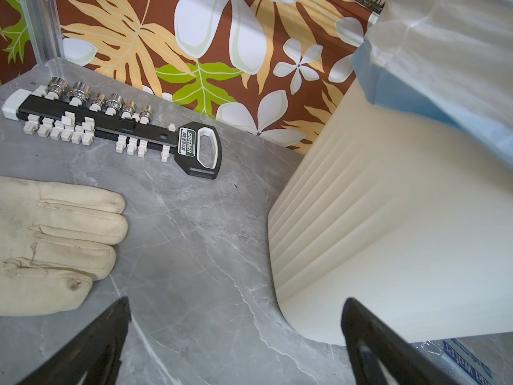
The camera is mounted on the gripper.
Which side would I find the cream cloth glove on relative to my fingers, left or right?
left
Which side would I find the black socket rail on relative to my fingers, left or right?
left
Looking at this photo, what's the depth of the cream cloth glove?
8.3 in
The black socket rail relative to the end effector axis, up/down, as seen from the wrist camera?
0.8 in up
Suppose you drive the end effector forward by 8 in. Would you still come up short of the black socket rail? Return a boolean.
true
